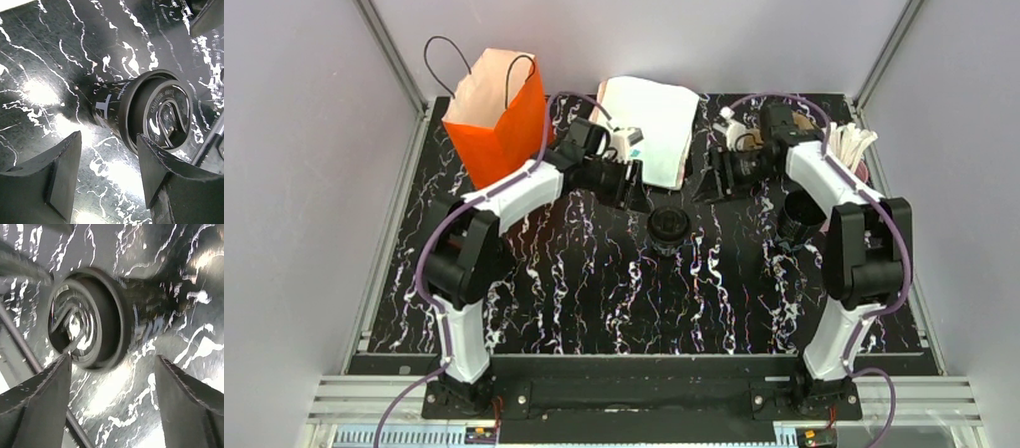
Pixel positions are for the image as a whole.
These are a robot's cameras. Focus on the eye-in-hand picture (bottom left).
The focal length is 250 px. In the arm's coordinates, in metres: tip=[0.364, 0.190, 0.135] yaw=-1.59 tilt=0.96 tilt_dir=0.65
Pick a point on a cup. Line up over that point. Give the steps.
Cup: pixel (100, 320)
Spot straight below the gripper: (200, 329)
Error right in the picture ≈ -0.029 m
Error up in the picture ≈ 0.018 m
Picture right, in the arm's axes = (cos(yaw), sin(yaw)) = (cos(-1.59), sin(-1.59)) = (-0.019, -1.000)
Picture up, in the arm's axes = (-sin(yaw), cos(yaw)) = (1.000, -0.019)
Move = error right * picture right + error up * picture up = -0.029 * (-0.019, -1.000) + 0.018 * (1.000, -0.019) = (0.019, 0.029) m
New position = tip + move = (0.364, 0.190) + (0.019, 0.029) = (0.383, 0.219) m
Distance to move = sqrt(0.019^2 + 0.029^2) = 0.035 m
Lined up before moving (within 0.02 m)? 0.035 >= 0.02, so no
